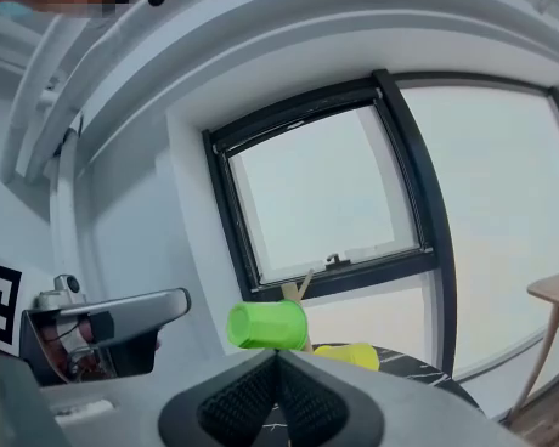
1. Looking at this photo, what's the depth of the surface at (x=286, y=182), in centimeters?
90.8 centimeters, roughly.
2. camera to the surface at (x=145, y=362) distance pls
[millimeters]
129 millimeters, roughly.
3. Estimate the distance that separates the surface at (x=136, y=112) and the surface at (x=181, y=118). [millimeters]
It's about 272 millimeters.
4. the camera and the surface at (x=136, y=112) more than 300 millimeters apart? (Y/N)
Y
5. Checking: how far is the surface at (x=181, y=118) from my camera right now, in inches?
Close to 30.0 inches.
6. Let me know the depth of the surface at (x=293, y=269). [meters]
The depth is 0.888 meters.
